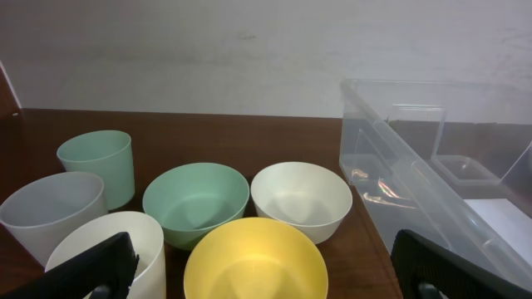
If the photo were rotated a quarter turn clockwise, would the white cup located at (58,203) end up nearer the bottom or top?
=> Top.
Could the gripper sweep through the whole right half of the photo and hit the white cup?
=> No.
